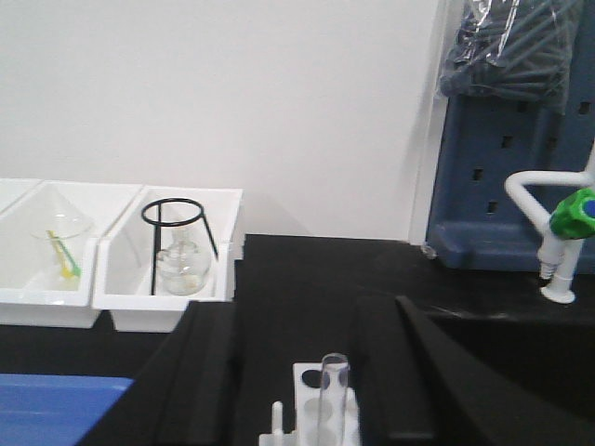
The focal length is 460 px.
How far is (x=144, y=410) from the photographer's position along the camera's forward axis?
0.075 metres

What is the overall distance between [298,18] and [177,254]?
0.383 metres

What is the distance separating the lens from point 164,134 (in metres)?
0.751

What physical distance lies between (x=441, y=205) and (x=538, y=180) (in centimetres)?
18.9

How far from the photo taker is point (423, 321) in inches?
4.03

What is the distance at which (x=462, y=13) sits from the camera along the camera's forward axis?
633mm

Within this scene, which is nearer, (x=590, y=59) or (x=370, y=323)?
(x=370, y=323)

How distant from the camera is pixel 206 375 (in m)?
0.084

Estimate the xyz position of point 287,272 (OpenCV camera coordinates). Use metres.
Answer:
(-0.015, 0.100, 0.723)

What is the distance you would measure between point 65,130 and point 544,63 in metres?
0.716

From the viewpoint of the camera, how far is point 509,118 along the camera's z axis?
0.706m

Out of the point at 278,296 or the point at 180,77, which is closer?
the point at 278,296

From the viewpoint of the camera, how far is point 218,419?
0.075 meters

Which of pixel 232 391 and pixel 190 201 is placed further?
pixel 190 201

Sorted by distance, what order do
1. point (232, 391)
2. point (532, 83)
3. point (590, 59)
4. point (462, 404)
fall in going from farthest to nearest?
point (590, 59)
point (532, 83)
point (232, 391)
point (462, 404)

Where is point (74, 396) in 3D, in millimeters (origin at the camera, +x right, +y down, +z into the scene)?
(-222, 187, 464)

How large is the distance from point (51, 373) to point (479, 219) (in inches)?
25.86

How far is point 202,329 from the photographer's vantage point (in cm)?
10.0

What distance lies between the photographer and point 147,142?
757mm

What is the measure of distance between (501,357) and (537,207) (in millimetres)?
260

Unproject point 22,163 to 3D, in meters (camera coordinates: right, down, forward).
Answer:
(-0.458, -0.077, 0.776)

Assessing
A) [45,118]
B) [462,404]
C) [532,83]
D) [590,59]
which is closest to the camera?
[462,404]

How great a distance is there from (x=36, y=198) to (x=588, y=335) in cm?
81.1
